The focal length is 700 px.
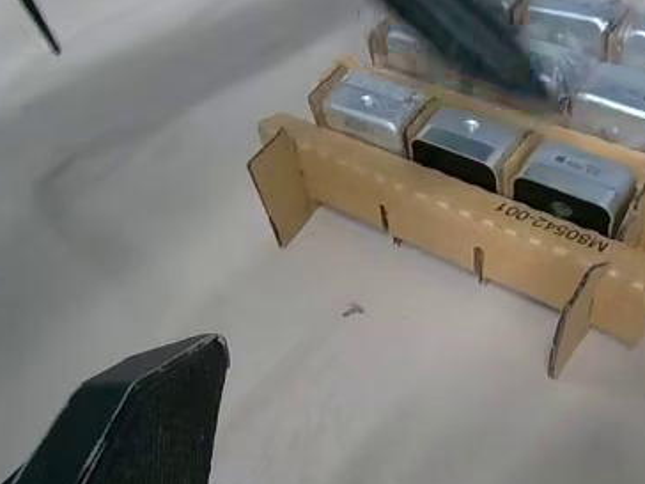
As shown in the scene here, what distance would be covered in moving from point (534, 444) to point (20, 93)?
344 mm

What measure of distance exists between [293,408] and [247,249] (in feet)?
0.277

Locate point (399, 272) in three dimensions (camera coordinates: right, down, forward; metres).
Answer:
(0.032, 0.012, 0.285)

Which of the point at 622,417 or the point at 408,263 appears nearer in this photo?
the point at 622,417

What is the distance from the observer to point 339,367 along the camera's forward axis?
261 mm

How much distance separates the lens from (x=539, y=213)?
0.802 feet

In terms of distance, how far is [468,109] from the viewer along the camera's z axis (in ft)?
0.937

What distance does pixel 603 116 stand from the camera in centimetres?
26.4

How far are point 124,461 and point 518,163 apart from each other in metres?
0.222

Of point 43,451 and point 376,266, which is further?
point 376,266

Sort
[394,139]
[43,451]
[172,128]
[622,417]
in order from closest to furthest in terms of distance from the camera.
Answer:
[43,451] < [622,417] < [394,139] < [172,128]

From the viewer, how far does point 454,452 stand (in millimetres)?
227

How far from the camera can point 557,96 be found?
27.5cm

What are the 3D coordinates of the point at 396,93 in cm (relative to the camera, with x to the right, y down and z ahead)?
(3.0, -6.0, 29.1)

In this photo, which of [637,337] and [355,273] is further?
[355,273]

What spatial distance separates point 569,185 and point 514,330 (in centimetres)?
5.6

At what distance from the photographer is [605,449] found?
213mm

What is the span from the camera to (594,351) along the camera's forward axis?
239 mm

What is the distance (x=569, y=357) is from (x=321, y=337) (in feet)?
0.307

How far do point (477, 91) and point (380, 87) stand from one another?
0.040 meters

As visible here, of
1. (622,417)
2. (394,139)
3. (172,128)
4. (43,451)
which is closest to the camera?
(43,451)

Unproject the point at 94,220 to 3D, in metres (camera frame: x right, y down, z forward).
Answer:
(-0.105, -0.009, 0.343)

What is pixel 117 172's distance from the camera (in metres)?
0.363
